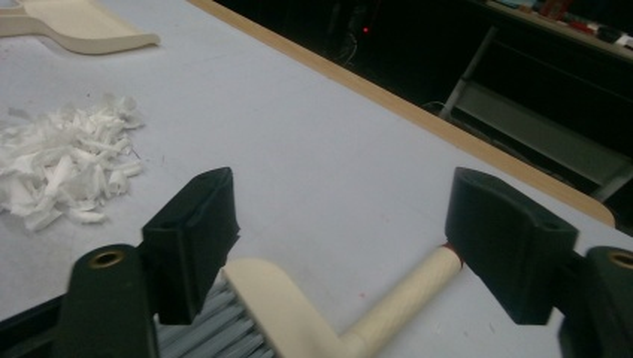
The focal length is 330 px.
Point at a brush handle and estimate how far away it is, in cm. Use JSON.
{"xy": [370, 333], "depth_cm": 20.0}
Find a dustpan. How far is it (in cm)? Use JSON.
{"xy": [78, 23], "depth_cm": 41.0}
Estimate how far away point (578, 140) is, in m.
1.39
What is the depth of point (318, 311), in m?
0.21
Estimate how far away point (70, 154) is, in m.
0.25
